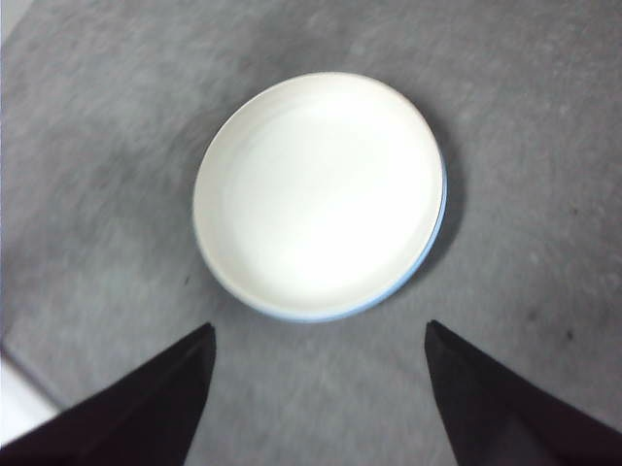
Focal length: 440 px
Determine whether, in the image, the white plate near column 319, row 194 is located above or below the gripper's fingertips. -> The white plate near column 319, row 194 appears above the gripper's fingertips in the image.
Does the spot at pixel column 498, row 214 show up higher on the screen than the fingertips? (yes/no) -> Yes.
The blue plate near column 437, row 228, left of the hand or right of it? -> Right.
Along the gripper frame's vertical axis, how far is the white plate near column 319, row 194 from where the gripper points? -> Go 1.2 in down.
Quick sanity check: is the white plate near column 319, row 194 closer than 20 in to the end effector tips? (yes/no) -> yes
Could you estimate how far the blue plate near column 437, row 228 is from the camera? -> The blue plate near column 437, row 228 sits about 12.0 in away.
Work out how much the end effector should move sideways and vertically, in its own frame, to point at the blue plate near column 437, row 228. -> The gripper should go 3.2 in right and 1.4 in down.
